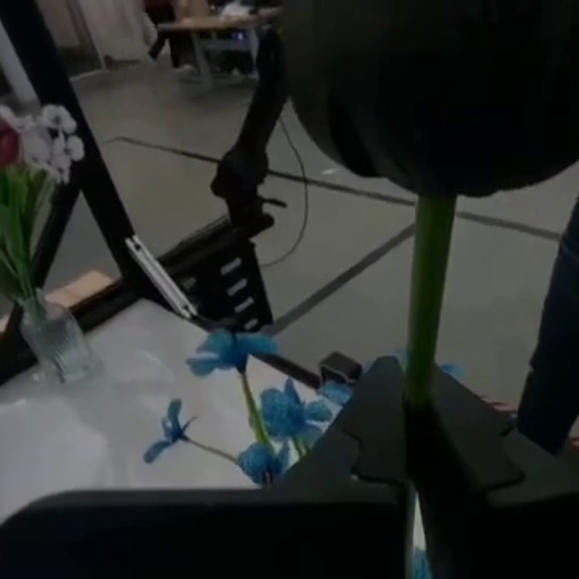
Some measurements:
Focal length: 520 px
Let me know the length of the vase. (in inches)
It's 4.9 in long.

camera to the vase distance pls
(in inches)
Roughly 26.3 in.

